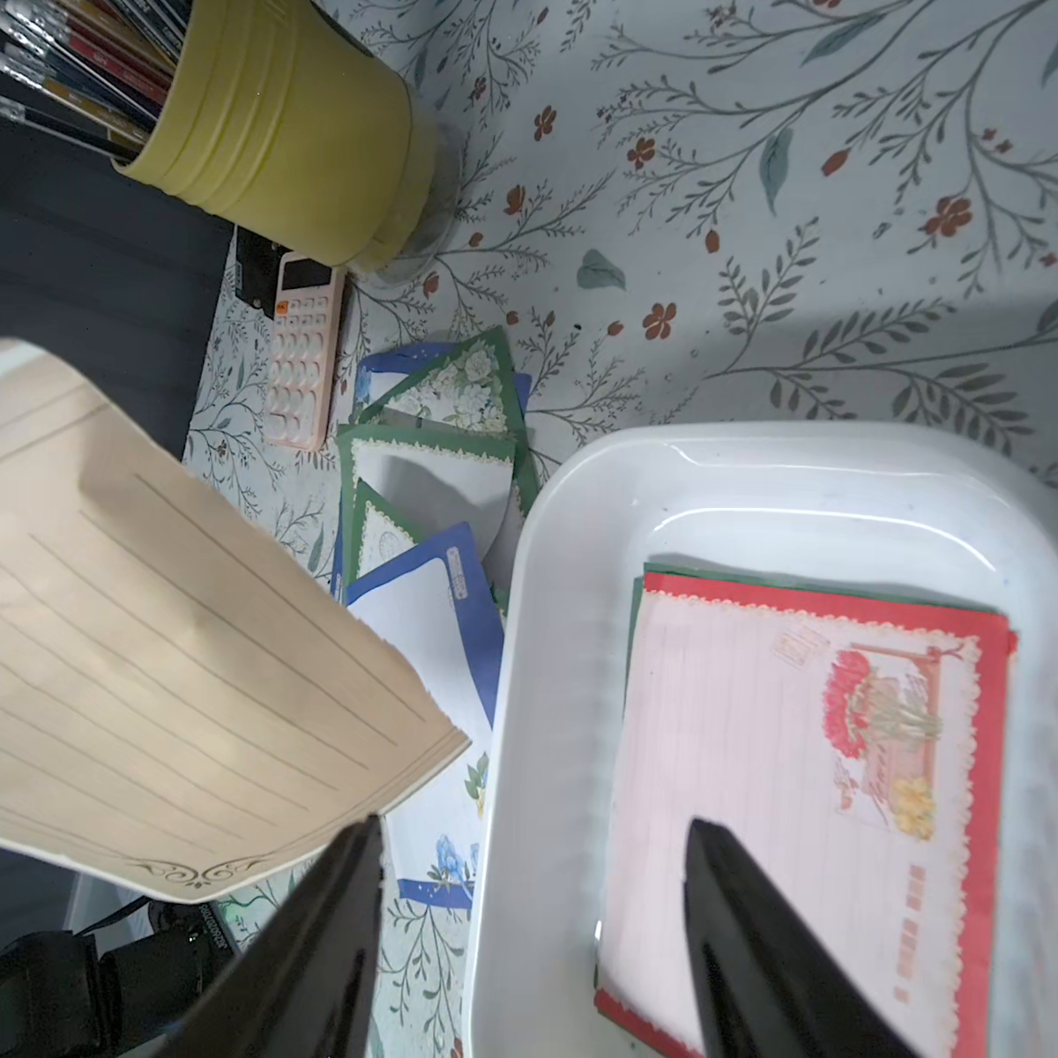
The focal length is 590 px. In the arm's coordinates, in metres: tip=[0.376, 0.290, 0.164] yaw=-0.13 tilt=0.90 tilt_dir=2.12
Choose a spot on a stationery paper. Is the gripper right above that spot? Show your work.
Stationery paper: pixel (815, 711)
Where the gripper would land: (802, 741)
Error right in the image ~ 0.005 m
Error up in the image ~ 0.010 m
Image right, in the arm's axes = (cos(yaw), sin(yaw)) = (cos(-0.13), sin(-0.13)) = (0.992, -0.130)
Image up, in the arm's axes = (-sin(yaw), cos(yaw)) = (0.130, 0.992)
Move = error right * image right + error up * image up = 0.005 * (0.992, -0.130) + 0.010 * (0.130, 0.992) = (0.006, 0.009) m
Target = tip + move = (0.376, 0.290) + (0.006, 0.009) = (0.382, 0.299) m
Length of the move = sqrt(0.006**2 + 0.009**2) = 0.011 m
Lined up (within 0.02 m)? 0.011 < 0.02, so yes
